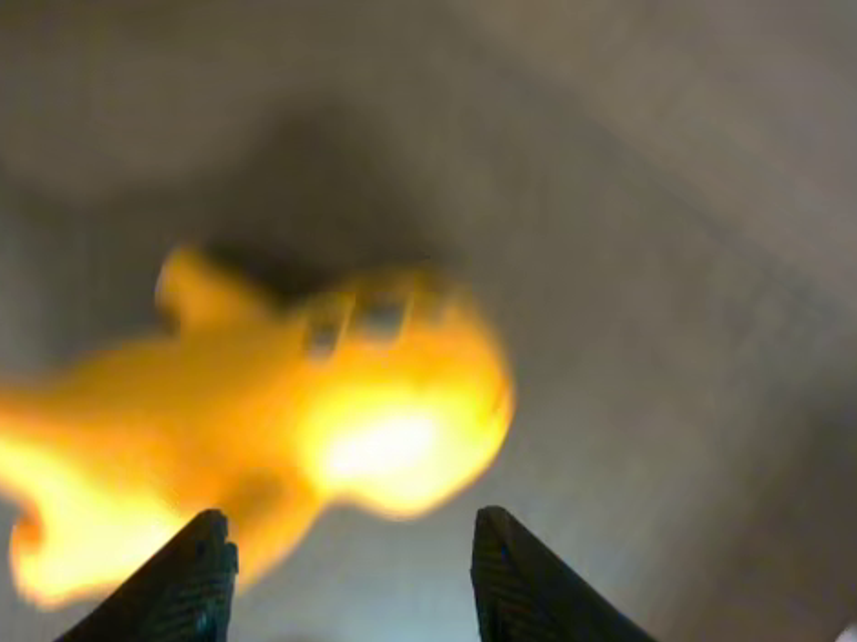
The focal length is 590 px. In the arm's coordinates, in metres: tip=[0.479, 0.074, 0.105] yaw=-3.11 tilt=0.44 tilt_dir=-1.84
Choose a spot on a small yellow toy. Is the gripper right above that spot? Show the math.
Small yellow toy: pixel (285, 411)
Going straight down, the gripper lands at: (320, 447)
Error right in the picture: about -0.010 m
Error up in the picture: about 0.010 m
Picture right, in the arm's axes = (cos(yaw), sin(yaw)) = (cos(-3.11), sin(-3.11)) = (-1.000, -0.032)
Picture up, in the arm's axes = (-sin(yaw), cos(yaw)) = (0.032, -1.000)
Move = error right * picture right + error up * picture up = -0.010 * (-1.000, -0.032) + 0.010 * (0.032, -1.000) = (0.010, -0.010) m
Goal = tip + move = (0.479, 0.074) + (0.010, -0.010) = (0.489, 0.064) m
Distance to move = sqrt(0.010^2 + (-0.010)^2) = 0.014 m
Lined up (within 0.02 m)? 0.014 < 0.02, so yes
